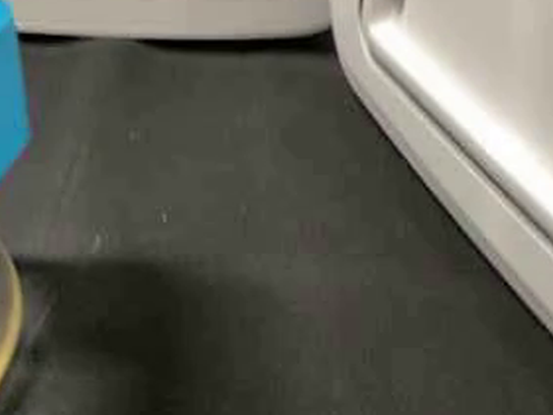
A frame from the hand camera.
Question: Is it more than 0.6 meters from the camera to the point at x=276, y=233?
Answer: No.

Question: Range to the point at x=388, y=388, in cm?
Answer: ~19.6 centimeters.

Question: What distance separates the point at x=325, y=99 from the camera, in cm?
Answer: ~29.0 centimeters.

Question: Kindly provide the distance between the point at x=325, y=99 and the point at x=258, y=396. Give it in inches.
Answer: ~5.0 inches.

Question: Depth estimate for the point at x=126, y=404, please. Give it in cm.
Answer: ~18.9 centimeters.

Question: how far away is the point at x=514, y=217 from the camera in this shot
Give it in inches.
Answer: ~8.5 inches.

